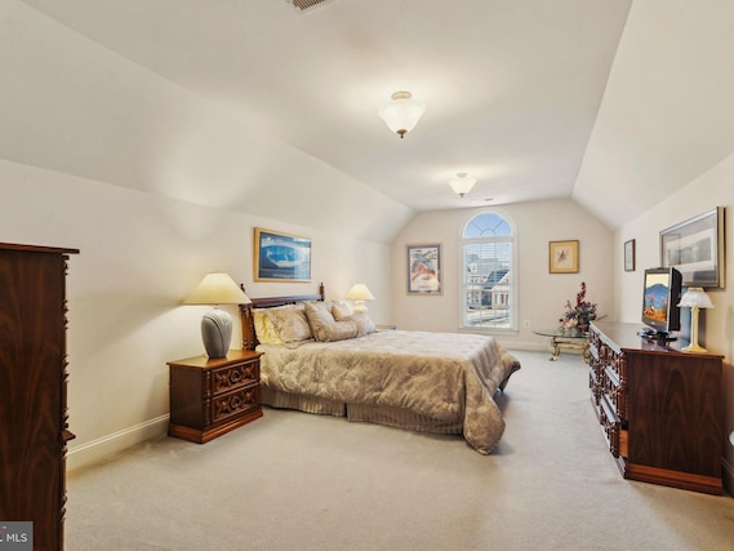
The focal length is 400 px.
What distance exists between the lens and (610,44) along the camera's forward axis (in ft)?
7.47

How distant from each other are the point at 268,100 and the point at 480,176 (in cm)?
311

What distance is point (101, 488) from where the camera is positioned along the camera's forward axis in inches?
92.4

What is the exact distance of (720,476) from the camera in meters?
2.33

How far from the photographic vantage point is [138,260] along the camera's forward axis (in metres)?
3.06

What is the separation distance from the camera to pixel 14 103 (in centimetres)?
213

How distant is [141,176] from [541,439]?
370 cm

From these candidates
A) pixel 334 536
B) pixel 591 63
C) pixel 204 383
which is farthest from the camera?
pixel 204 383

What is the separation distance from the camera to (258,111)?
122 inches

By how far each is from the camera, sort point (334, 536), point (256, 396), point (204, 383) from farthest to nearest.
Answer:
1. point (256, 396)
2. point (204, 383)
3. point (334, 536)

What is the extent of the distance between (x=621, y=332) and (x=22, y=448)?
13.0ft

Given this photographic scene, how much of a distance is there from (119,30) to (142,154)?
97cm

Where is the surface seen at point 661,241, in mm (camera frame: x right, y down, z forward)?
(2710, -310, 3741)

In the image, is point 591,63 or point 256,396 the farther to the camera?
point 256,396

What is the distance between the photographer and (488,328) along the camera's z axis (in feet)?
23.5

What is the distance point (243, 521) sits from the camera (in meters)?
2.04

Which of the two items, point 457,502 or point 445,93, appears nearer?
point 457,502

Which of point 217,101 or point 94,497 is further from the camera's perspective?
point 217,101

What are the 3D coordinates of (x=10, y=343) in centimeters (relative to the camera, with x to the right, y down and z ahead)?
(-106, 20, 115)

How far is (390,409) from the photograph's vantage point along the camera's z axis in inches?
136

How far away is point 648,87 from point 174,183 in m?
3.40

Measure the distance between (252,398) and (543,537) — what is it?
2.50 m

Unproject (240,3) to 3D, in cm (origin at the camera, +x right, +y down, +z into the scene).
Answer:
(-61, -131, 189)
